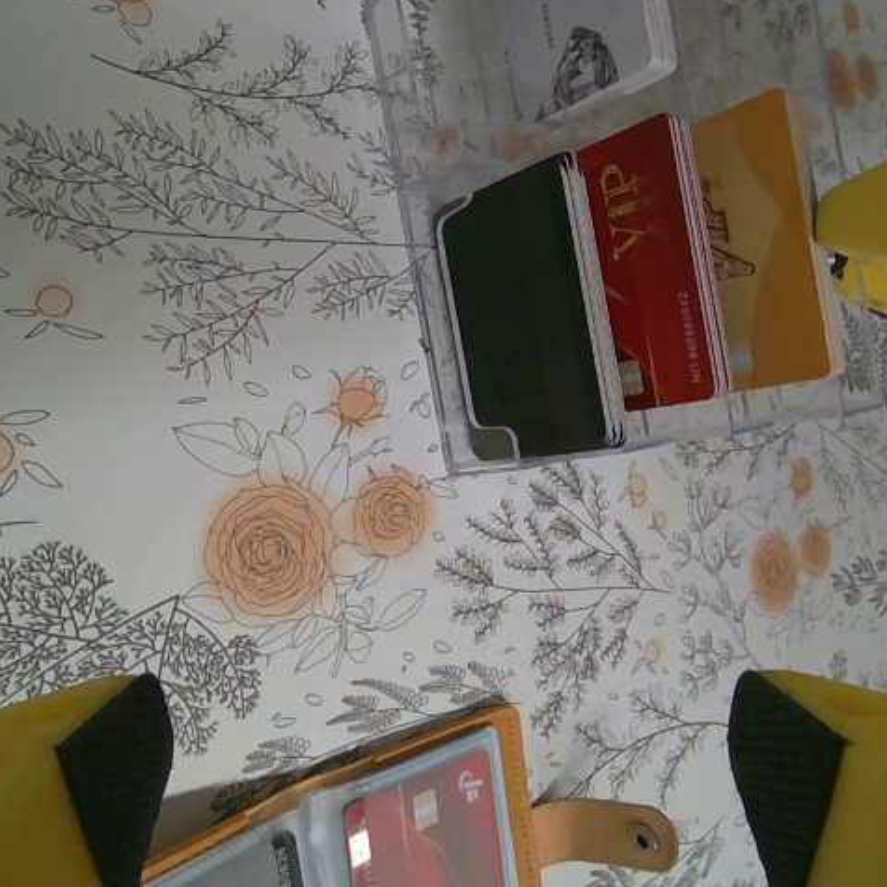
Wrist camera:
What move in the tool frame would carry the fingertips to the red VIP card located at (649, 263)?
It's 6.1 cm to the right, 2.5 cm up and 15.0 cm forward in the gripper's frame.
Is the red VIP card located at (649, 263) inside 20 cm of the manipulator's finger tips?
Yes.
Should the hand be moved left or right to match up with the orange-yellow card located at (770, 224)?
Easy: right.
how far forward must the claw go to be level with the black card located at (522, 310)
Around 15.6 cm forward.
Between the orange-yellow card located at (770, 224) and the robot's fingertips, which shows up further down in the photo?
The robot's fingertips are further down in the photo.
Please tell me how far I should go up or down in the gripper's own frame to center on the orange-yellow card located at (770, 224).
The gripper should go 3.7 cm up.
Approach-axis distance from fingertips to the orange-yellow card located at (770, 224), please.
That'd be 15.0 cm.
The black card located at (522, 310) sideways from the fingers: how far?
2.5 cm to the right.
